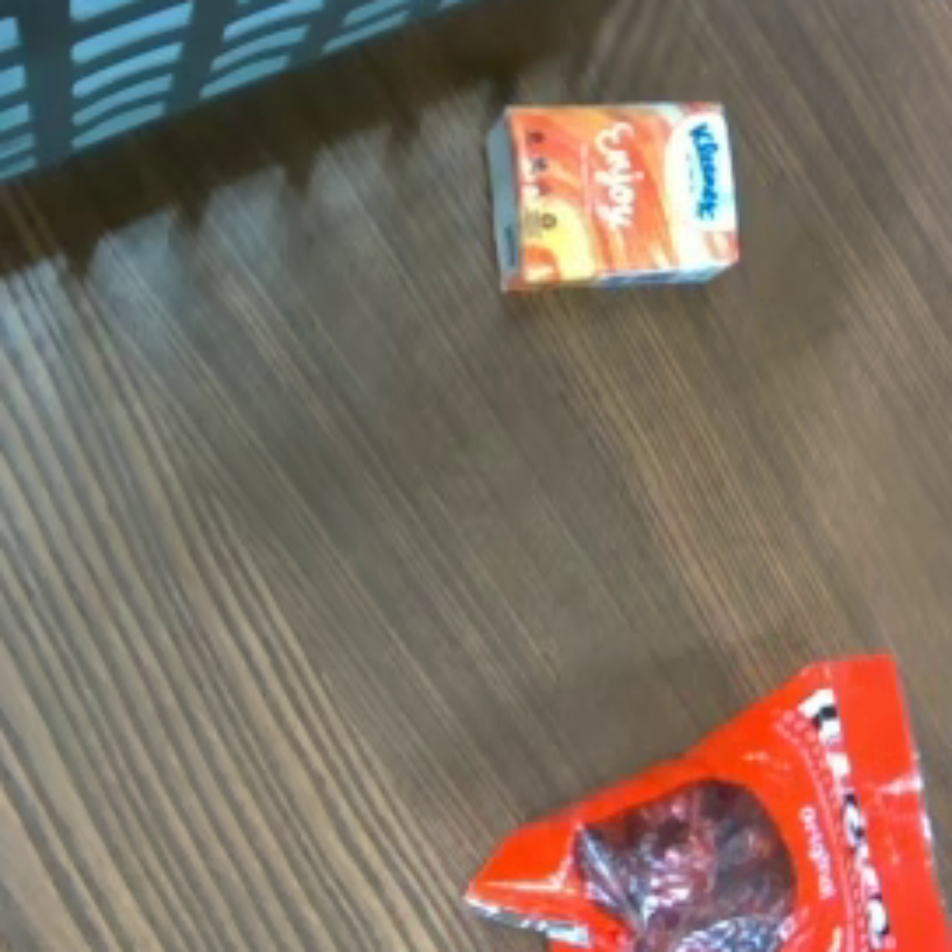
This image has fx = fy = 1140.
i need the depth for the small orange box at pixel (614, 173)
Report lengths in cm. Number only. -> 34.6
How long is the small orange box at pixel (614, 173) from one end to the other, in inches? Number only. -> 3.0
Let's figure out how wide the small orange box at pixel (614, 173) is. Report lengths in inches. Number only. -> 2.1
